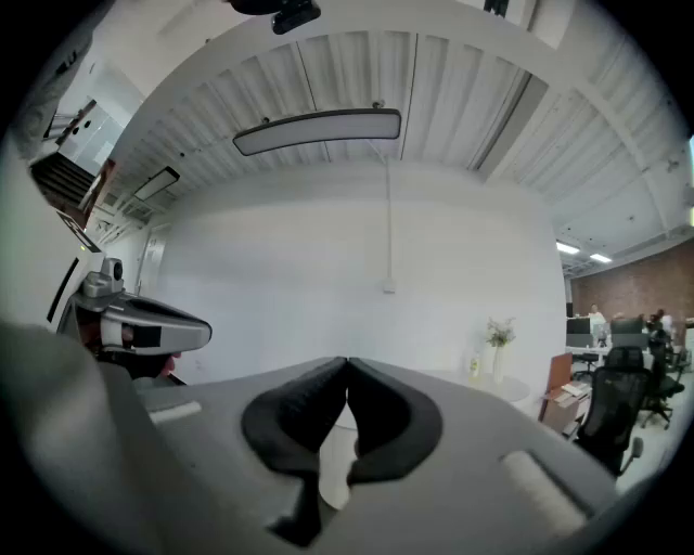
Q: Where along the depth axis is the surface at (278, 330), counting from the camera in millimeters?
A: 1172 mm
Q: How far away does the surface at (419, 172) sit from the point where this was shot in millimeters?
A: 1321 mm
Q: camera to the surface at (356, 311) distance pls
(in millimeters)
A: 1134 mm
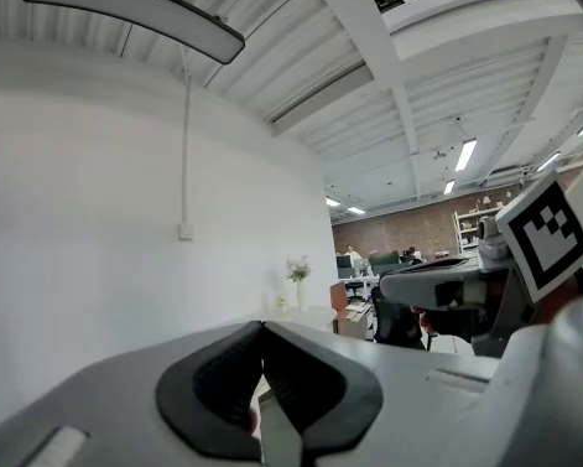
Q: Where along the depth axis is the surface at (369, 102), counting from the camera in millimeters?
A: 1796 mm
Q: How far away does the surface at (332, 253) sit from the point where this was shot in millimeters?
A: 2459 mm
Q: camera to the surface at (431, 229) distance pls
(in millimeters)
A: 5140 mm
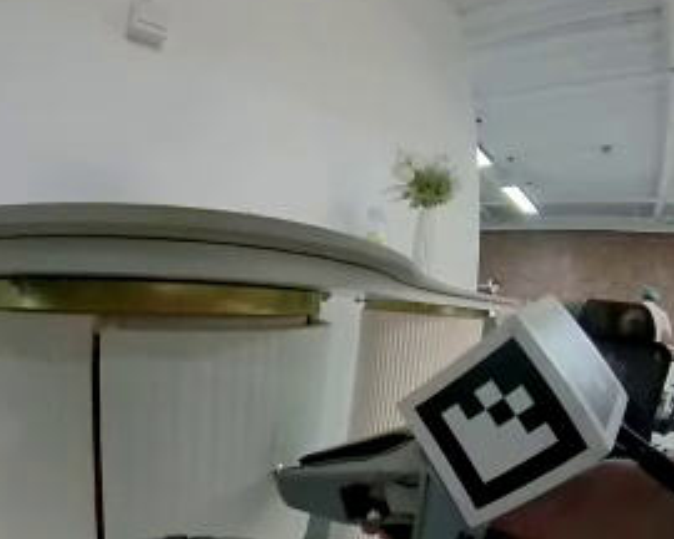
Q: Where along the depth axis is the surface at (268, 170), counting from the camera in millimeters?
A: 1027 mm
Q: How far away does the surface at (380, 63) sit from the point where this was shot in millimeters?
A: 1536 mm
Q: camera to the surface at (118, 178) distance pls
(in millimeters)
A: 693 mm
